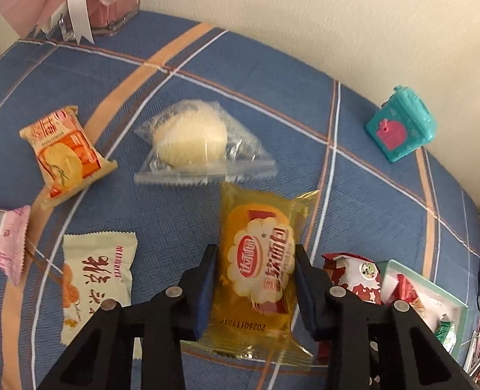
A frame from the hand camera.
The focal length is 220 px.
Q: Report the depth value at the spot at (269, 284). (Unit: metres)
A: 0.095 meters
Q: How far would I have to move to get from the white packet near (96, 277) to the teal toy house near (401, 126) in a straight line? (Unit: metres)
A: 0.352 meters
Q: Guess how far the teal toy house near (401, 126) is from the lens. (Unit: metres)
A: 0.221 meters
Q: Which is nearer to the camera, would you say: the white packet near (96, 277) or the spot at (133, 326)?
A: the spot at (133, 326)
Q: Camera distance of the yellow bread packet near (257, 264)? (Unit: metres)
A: 0.097 meters
